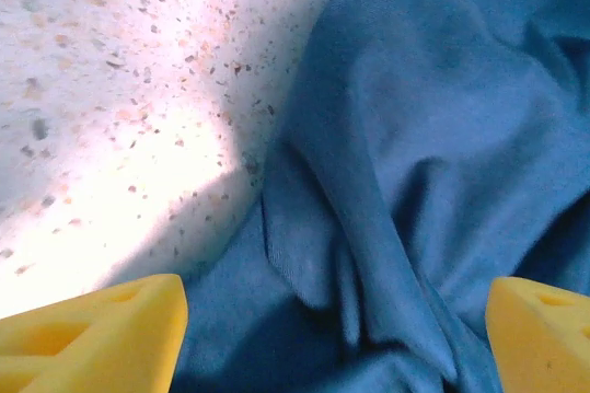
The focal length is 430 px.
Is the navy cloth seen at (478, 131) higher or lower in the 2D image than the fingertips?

Higher.

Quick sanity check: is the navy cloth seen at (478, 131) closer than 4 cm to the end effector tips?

No.

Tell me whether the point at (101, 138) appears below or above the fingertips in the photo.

Above.

